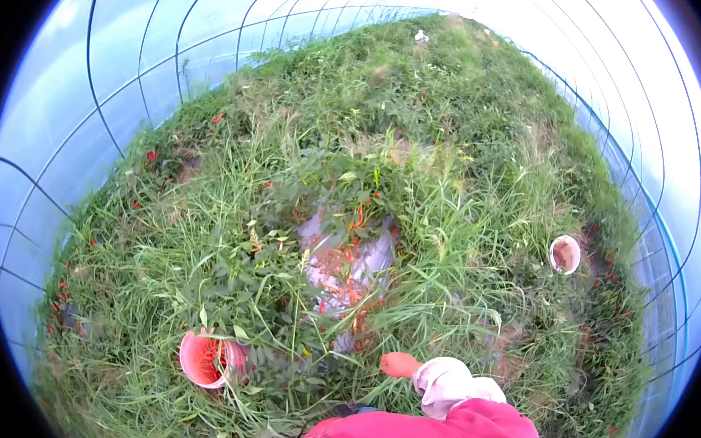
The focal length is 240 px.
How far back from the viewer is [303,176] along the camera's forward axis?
1311 mm

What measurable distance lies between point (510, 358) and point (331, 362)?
1128 millimetres

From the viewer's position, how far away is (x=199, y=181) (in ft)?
5.336

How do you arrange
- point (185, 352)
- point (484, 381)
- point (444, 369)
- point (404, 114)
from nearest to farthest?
point (484, 381)
point (444, 369)
point (185, 352)
point (404, 114)

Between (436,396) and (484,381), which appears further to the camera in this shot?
(436,396)

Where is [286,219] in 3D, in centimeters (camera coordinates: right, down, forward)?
(-42.4, 0.3, 156.3)

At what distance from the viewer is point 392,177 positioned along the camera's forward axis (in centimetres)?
143.8

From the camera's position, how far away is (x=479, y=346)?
46.86 inches

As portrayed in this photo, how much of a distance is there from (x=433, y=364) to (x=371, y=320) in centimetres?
71.7

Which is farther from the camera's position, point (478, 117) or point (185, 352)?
point (478, 117)

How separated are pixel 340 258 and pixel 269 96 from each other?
153.5 centimetres

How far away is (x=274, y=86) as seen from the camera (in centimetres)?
201.6

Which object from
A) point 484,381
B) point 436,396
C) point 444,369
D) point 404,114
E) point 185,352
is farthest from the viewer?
point 404,114

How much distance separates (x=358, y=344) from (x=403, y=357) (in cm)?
79.1

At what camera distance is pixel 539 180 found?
4.794 ft

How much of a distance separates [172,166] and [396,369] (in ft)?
7.525

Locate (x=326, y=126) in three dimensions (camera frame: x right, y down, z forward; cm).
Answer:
(-19.7, -75.4, 186.8)

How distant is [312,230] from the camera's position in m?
1.618

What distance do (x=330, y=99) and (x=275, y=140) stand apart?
766mm

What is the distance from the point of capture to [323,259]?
1488mm

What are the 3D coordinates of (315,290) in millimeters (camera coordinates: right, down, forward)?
(-168, 339, 1103)

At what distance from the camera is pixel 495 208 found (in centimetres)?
142.2
